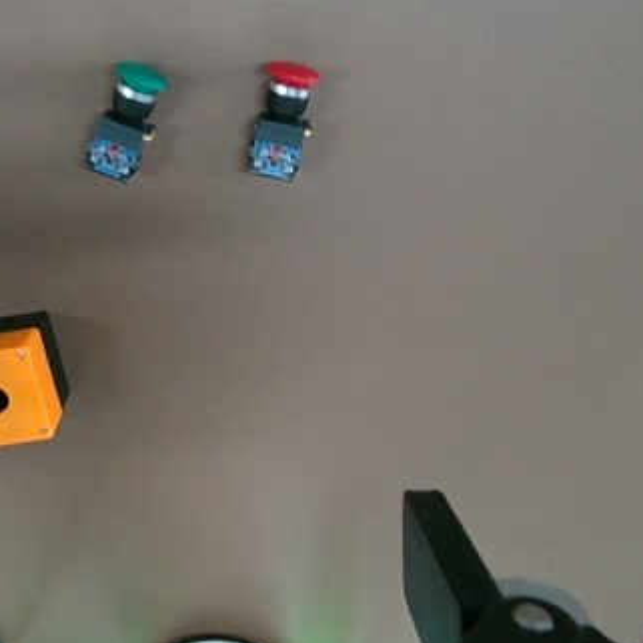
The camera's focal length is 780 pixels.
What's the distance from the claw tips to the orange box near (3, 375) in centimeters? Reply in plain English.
The straight-line distance between the gripper tips and the orange box near (3, 375) is 43.6 centimeters.
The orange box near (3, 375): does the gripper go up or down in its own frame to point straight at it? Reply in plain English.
To aim directly at the orange box near (3, 375), the end effector must shift, in its own frame, down.
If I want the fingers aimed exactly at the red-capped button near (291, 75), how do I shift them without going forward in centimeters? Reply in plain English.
In its own frame, the gripper should go toward the red-capped button near (291, 75) by 5.9 centimeters right and 11.8 centimeters up.
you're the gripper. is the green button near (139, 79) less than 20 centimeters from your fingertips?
Nope
